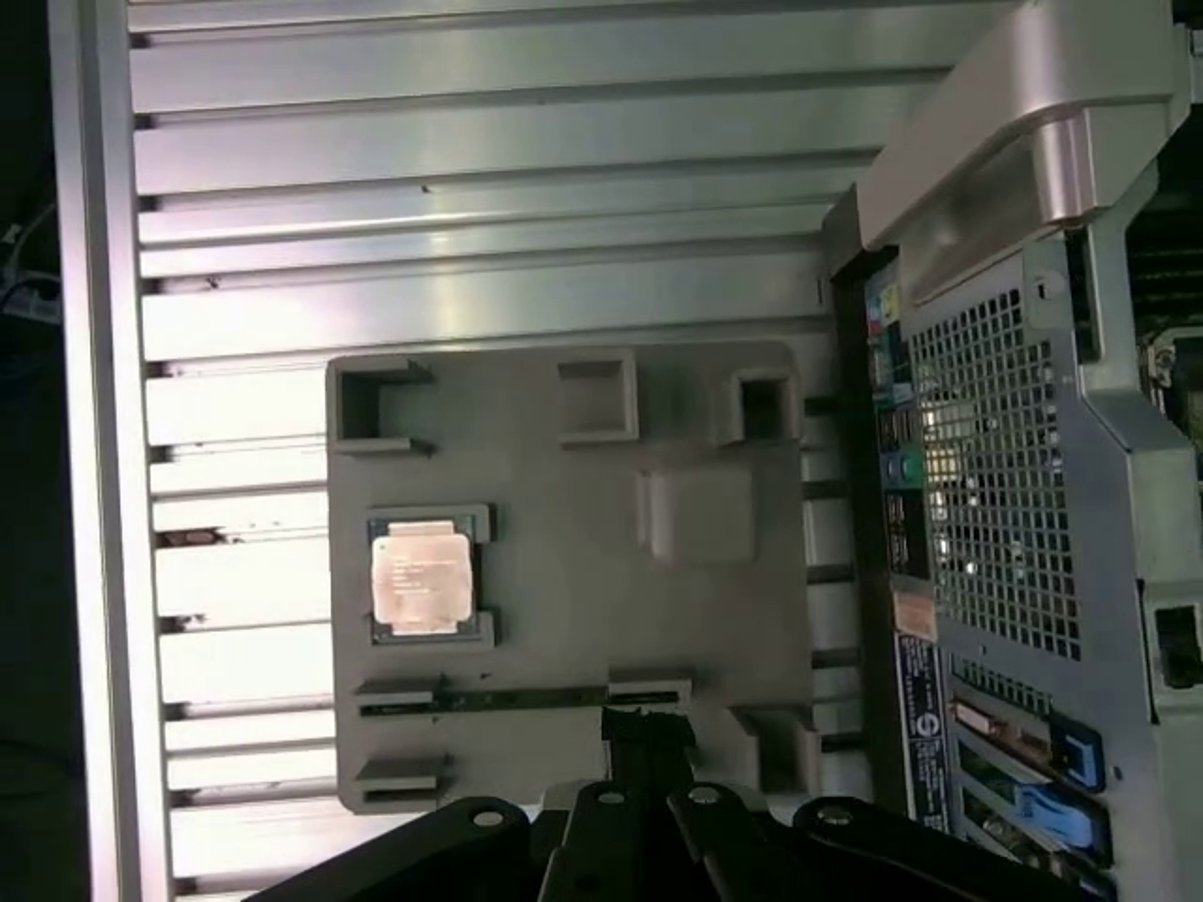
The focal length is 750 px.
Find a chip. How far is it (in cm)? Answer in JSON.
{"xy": [418, 572], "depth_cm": 32.4}
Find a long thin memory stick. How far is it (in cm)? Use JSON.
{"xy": [510, 696], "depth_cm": 33.5}
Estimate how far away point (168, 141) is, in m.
0.350
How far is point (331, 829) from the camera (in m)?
0.340
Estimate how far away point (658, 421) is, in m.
0.345
